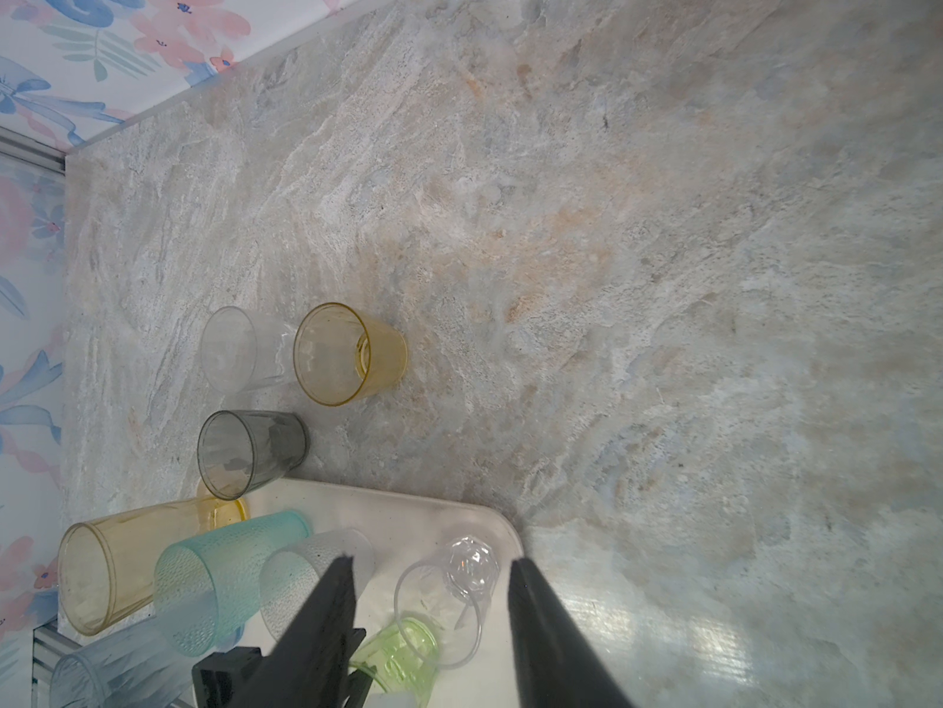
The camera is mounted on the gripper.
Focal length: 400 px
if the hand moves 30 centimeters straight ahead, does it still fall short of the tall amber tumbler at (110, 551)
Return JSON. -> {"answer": false}
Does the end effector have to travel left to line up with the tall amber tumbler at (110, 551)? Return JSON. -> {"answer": true}
